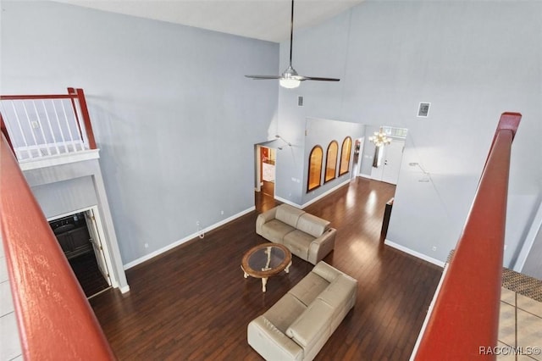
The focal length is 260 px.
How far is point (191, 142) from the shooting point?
6340 mm

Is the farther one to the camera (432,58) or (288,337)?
(432,58)

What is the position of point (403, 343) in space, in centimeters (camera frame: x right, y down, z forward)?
(222, 273, 430)

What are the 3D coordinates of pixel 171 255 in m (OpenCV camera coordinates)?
(-2.46, 1.85, 6.36)

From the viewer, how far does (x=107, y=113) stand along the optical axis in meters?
4.84

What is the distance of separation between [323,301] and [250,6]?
18.4ft

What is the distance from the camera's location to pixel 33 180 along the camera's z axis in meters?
3.73

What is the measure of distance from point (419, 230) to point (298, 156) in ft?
13.2

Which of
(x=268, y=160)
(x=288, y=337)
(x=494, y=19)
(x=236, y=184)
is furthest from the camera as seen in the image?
(x=268, y=160)

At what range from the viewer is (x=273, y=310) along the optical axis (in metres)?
4.32

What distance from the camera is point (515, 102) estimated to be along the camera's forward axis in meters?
4.62

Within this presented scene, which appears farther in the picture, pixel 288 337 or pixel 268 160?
pixel 268 160

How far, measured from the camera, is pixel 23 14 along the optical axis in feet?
12.4

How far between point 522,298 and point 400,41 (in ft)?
17.5

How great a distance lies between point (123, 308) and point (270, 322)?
293 cm

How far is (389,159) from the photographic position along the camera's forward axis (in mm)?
11453

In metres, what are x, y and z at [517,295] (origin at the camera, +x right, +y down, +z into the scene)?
(2.04, 0.95, 2.13)

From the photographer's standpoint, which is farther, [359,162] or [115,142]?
[359,162]

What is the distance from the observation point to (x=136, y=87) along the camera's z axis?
5129 millimetres

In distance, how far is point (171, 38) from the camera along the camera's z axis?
541 centimetres

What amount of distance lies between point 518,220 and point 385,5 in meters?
5.16

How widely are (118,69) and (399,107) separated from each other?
5887mm

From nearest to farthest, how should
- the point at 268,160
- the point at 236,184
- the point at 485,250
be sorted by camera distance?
the point at 485,250, the point at 236,184, the point at 268,160
